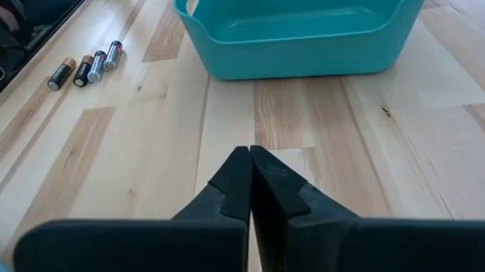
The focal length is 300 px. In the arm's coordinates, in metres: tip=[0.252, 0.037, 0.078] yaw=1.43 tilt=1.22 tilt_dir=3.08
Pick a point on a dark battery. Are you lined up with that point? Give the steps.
Dark battery: at (81, 78)
Spot straight below the gripper: (270, 260)
Gap right in the image ≈ -0.189 m
Gap up in the image ≈ 0.211 m
Image right, in the arm's axes = (cos(yaw), sin(yaw)) = (cos(1.43), sin(1.43)) = (0.140, 0.990)
Image up, in the arm's axes = (-sin(yaw), cos(yaw)) = (-0.990, 0.140)
Move = gap right × image right + gap up × image up = -0.189 × (0.140, 0.990) + 0.211 × (-0.990, 0.140) = (-0.235, -0.158) m
Goal = tip + move = (0.252, 0.037) + (-0.235, -0.158) = (0.017, -0.121) m
Length of the move = √((-0.235)² + (-0.158)²) = 0.283 m
Lined up (within 0.02 m)? 0.283 ≥ 0.02, so no
